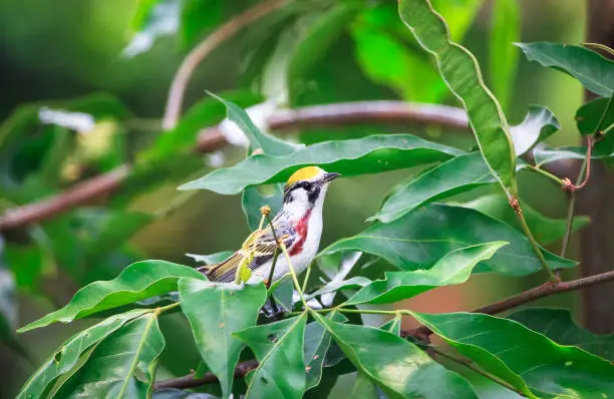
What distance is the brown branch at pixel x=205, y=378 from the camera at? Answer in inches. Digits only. 19.0
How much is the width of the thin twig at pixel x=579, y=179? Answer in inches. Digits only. 0.1
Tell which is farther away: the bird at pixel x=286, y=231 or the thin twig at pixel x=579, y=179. bird
